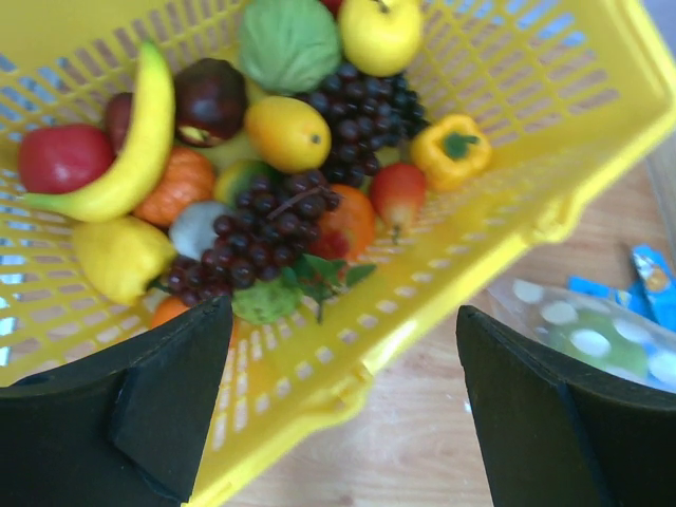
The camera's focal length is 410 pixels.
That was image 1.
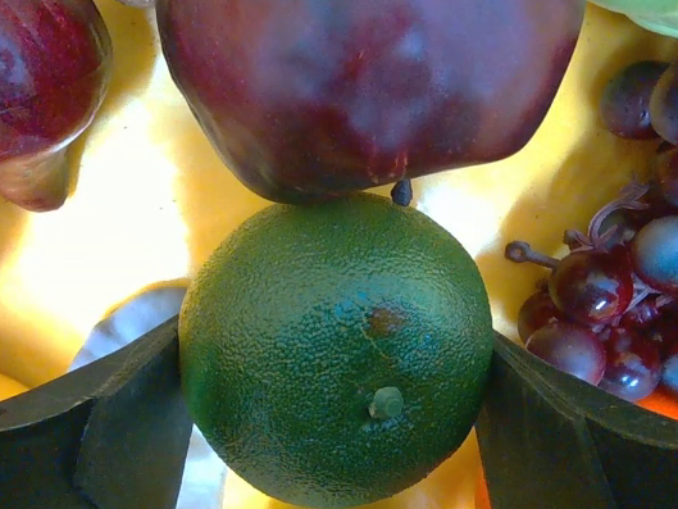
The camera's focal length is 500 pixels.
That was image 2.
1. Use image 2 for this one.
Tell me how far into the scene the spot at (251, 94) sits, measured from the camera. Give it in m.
About 0.075m.
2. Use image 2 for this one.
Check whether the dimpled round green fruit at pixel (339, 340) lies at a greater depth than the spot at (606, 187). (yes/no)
No.
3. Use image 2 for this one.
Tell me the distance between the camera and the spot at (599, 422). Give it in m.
About 0.074m.
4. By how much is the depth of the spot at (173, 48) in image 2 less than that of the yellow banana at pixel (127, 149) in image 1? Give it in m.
0.249m.
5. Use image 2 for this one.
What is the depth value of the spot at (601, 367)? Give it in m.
About 0.132m.
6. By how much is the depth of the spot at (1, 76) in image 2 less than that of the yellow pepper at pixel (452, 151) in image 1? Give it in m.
0.316m.
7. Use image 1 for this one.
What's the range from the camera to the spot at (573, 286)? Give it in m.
About 0.524m.
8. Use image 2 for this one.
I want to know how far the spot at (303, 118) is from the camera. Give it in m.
About 0.074m.
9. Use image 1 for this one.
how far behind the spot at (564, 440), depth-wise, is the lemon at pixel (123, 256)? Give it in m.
About 0.268m.
